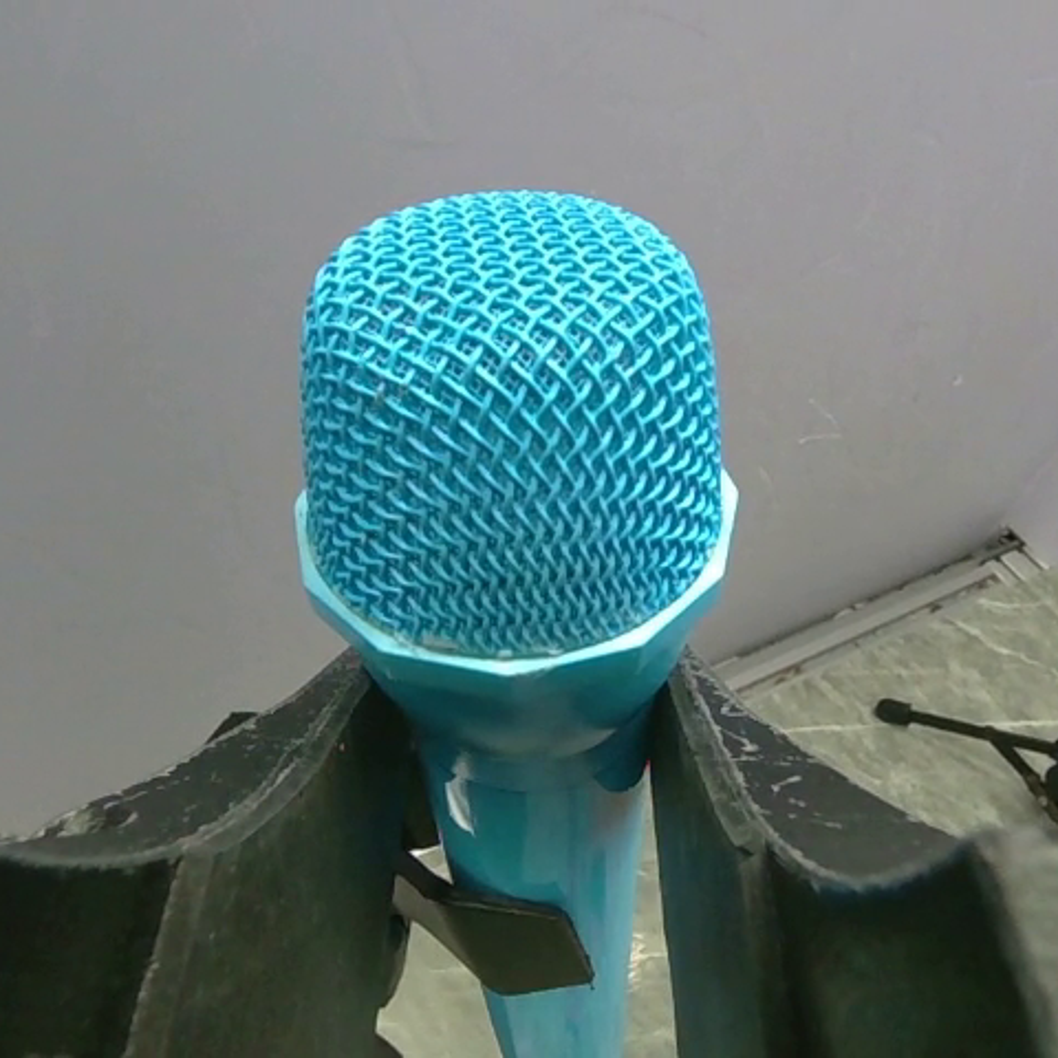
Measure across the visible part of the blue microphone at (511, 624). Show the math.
Real size ≈ 3.8 cm
Opposite edges: (331, 624), (693, 624)
Apparent size = 693 - 331 = 362 px
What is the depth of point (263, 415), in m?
0.29
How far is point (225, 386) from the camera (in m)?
0.28
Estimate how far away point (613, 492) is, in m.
0.09
